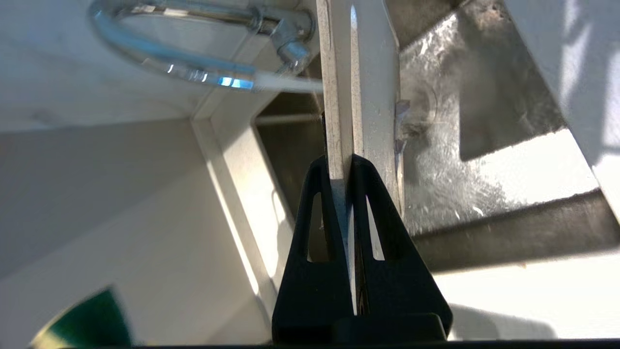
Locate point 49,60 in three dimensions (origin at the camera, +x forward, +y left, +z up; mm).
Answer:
(486, 411, 182)

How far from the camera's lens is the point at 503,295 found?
14.82 inches

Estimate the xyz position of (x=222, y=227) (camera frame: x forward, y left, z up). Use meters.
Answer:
(0.830, 0.232, -0.137)

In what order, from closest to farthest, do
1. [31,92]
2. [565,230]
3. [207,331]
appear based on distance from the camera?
[565,230], [31,92], [207,331]

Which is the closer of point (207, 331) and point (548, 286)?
point (548, 286)

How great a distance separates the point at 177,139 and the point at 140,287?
381 millimetres

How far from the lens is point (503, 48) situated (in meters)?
0.499

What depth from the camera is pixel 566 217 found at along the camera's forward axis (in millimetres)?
470

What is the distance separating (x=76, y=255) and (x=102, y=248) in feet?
0.147

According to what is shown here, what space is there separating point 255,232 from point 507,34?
69.5 cm

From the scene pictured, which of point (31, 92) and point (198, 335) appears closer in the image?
point (31, 92)

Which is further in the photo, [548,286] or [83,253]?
[83,253]

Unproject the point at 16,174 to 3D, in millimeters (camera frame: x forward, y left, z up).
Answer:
(594, 566, 3)

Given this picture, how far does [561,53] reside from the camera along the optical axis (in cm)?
29.8

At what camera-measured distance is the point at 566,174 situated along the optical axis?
1.530ft

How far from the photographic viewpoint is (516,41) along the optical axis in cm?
48.3

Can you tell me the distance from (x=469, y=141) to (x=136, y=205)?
72.0 cm

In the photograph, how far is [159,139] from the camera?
804mm

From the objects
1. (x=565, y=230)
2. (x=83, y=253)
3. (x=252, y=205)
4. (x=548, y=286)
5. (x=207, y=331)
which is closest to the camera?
(x=548, y=286)

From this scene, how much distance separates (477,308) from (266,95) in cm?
55.4

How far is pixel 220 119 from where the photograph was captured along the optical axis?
0.863 metres

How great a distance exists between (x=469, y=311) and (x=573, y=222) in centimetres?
22.4

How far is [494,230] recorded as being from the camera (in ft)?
1.829
